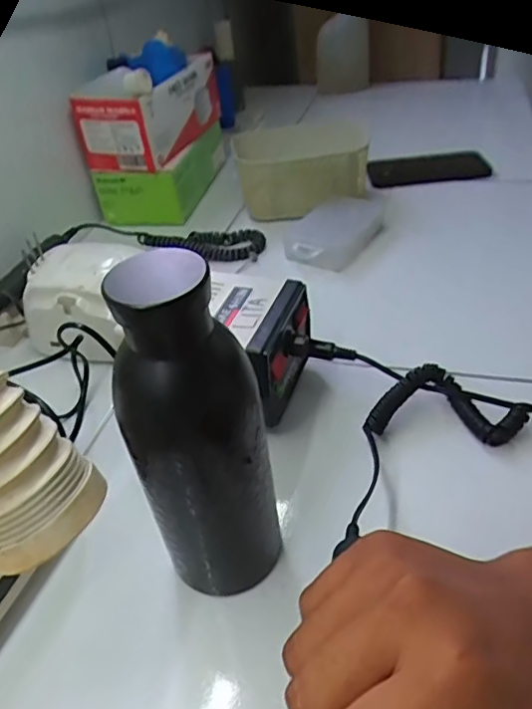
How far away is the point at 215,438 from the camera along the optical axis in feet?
0.918

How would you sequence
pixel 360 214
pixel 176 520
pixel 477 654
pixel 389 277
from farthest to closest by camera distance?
1. pixel 389 277
2. pixel 360 214
3. pixel 176 520
4. pixel 477 654

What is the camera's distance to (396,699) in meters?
0.169

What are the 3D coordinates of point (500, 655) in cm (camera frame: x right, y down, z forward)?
(7.3, 9.4, 17.6)

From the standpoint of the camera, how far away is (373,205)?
67.7cm

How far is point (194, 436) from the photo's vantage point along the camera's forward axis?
275mm

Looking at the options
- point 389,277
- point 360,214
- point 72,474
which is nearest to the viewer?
point 72,474

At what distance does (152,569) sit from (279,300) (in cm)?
21.0

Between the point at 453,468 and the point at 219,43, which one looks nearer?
the point at 453,468

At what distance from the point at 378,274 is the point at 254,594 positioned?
2.667 ft

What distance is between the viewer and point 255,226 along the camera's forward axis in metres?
0.725

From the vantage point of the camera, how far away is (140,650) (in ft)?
1.065

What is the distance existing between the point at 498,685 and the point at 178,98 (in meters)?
0.724

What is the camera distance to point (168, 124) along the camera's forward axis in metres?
0.709

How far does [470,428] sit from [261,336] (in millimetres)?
171

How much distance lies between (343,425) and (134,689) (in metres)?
0.237

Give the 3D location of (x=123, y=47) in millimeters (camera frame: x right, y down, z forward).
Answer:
(-197, -424, 777)

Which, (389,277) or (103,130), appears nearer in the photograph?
(103,130)

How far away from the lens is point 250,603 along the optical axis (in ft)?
1.130

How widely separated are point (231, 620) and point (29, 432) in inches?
6.86

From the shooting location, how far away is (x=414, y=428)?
0.429 m

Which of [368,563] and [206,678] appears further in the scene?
[206,678]

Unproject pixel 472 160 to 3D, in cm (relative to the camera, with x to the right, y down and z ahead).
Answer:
(36.7, -34.4, 100.1)
